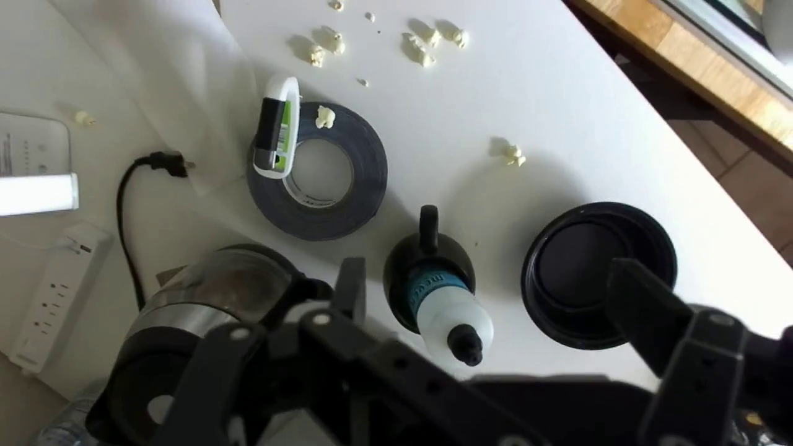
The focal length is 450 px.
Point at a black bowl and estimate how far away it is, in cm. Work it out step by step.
Pixel: (575, 267)
Opposite edges: (543, 332), (647, 213)
Size in pixels = √((647 − 543)² + (332 − 213)²) = 158 px
Real size ≈ 18.1 cm
Distance = focal length × real size / size in pixels = 450 × 18.1 / 158 = 51.6 cm
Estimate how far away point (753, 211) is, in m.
1.005
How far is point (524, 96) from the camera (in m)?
0.526
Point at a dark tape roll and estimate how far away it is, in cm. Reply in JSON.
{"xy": [365, 176], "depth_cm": 50.0}
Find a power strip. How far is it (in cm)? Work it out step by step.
Pixel: (59, 297)
Opposite edges: (23, 371), (92, 225)
Size in pixels = √((92 − 23)² + (371 − 225)²) = 161 px
Real size ≈ 20.9 cm
Distance = focal length × real size / size in pixels = 450 × 20.9 / 161 = 58.4 cm
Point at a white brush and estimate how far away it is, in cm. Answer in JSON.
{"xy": [292, 118], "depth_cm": 45.0}
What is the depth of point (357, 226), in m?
0.514
